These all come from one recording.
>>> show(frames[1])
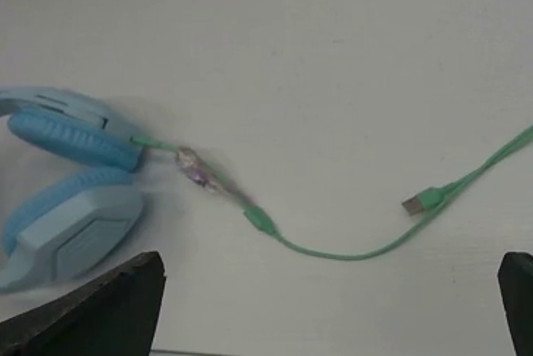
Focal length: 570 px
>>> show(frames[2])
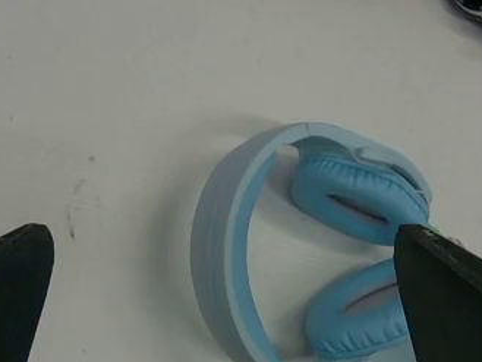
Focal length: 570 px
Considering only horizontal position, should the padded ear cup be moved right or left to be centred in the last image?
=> Left
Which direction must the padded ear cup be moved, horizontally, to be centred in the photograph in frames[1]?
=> Right
